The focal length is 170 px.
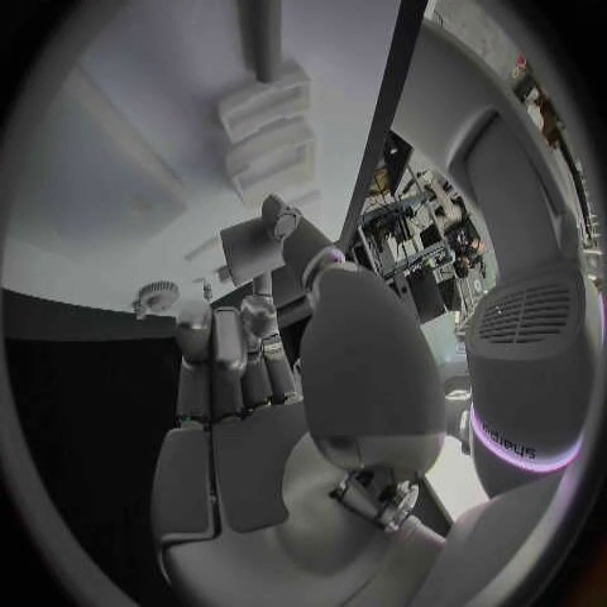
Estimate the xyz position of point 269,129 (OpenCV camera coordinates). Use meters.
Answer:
(-0.020, -0.095, 0.093)

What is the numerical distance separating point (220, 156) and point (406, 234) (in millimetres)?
1441

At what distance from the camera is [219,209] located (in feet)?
0.451

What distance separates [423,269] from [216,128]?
1400 millimetres

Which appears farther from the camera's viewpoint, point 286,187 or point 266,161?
point 286,187

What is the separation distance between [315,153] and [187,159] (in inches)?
4.03

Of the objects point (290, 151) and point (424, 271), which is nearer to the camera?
point (290, 151)

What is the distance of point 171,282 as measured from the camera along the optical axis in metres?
0.191

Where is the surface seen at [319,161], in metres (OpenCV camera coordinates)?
(0.019, -0.104, 0.135)

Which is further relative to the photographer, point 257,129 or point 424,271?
point 424,271

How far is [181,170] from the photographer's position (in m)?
0.088

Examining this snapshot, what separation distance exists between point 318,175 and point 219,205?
97 mm

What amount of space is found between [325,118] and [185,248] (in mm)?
167

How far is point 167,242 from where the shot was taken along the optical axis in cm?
13.3

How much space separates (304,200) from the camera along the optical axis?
0.577 ft

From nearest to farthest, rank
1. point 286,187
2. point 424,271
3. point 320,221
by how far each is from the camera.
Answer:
point 286,187
point 320,221
point 424,271

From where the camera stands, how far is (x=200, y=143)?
0.081 meters

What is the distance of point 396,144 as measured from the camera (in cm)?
67.3

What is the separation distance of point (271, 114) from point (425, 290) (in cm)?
133.1

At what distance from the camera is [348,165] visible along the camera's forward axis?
0.152 m

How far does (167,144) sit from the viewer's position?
68mm

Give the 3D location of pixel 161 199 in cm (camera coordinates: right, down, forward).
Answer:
(-10.6, -6.4, 9.5)

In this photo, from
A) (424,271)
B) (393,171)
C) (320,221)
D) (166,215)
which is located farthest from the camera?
(424,271)
